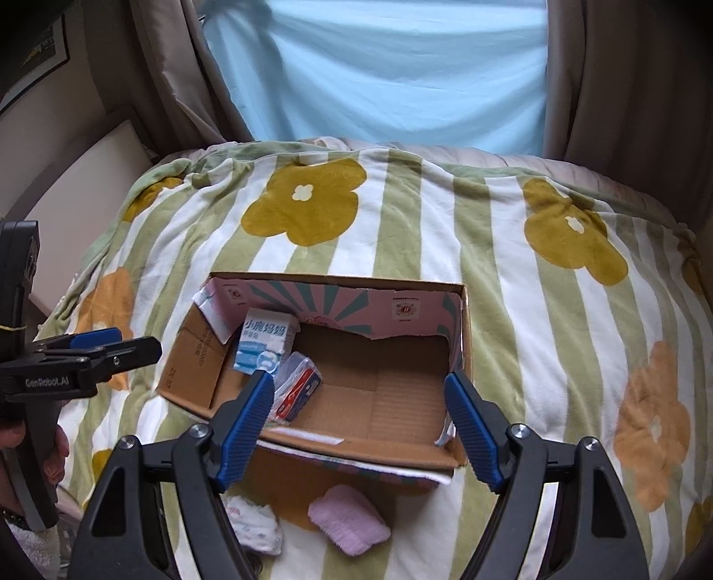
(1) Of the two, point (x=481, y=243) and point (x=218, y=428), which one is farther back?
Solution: Point (x=481, y=243) is deeper.
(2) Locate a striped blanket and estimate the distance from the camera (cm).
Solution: (x=513, y=277), 34 cm
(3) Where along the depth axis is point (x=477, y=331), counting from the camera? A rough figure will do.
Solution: It's about 32 cm away.
